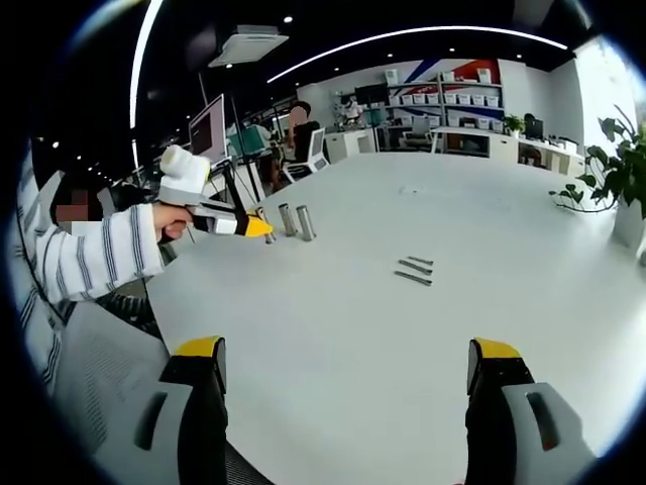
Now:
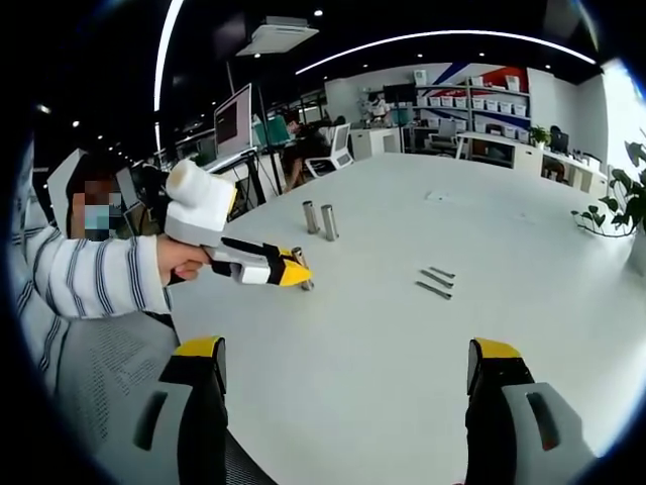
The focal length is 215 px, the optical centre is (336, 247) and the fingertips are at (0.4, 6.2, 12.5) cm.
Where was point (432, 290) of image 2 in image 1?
[412, 278]
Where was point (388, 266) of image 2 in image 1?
[366, 259]
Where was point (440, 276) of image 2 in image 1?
[419, 264]
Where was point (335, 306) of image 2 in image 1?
[317, 302]
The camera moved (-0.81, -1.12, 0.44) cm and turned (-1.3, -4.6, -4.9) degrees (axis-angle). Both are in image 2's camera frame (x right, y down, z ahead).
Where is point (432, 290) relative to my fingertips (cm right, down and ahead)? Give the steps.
In image 1: (412, 278)
Lens distortion: small
Corrected for the turn = (412, 278) rotated by (1.3, 4.6, 4.9) degrees = (429, 281)
Parallax in y = 281 - 290 = -9 px, too small to triangulate
Depth ≈ 25.1 cm
Right of the camera ≈ 12.3 cm
Down from the camera ≈ 5.5 cm
From the fingertips = (right, down, depth) - fingertips = (12.3, 5.5, 25.1) - (0.4, 6.2, 12.5) = (11.9, -0.7, 12.6) cm
Between the fingers? no
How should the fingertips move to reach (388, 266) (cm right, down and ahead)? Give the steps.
In image 1: (366, 259)
Lens distortion: small
Corrected for the turn = (366, 259) rotated by (1.3, 4.6, 4.9) degrees = (383, 258)
Parallax in y = 258 - 266 = -8 px, too small to triangulate
Depth ≈ 30.9 cm
Right of the camera = (x - centre x) · depth / focal length = (388 - 336) · 30.9 / 215 = 7.5 cm
Down from the camera = (y - centre y) · depth / focal length = (266 - 247) · 30.9 / 215 = 2.7 cm
From the fingertips = (right, down, depth) - fingertips = (7.5, 2.7, 30.9) - (0.4, 6.2, 12.5) = (7.1, -3.5, 18.4) cm
Between the fingers? no
